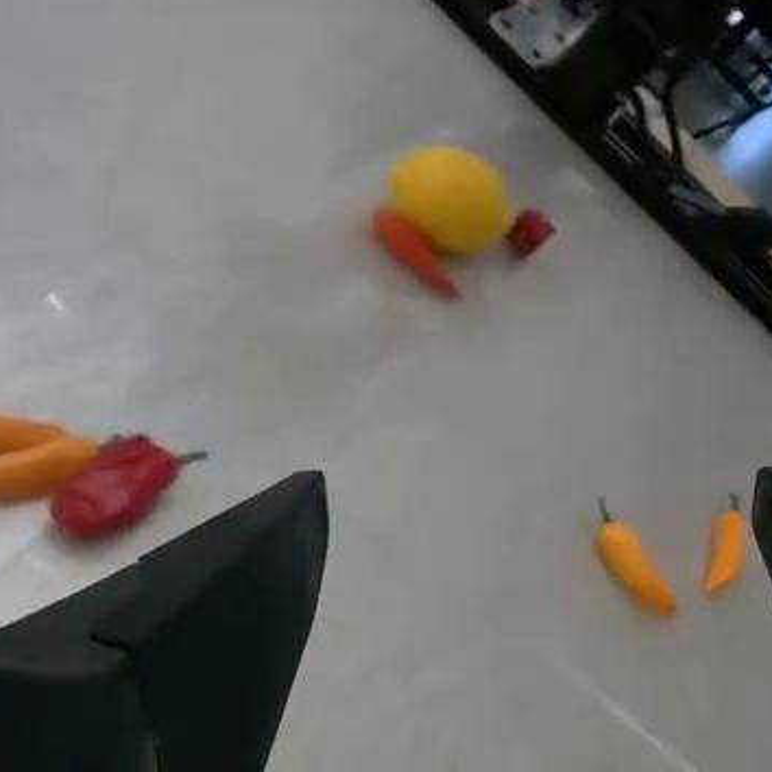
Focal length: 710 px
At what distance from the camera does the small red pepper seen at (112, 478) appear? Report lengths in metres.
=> 0.214 metres
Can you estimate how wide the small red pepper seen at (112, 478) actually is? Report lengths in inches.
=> 0.9 inches
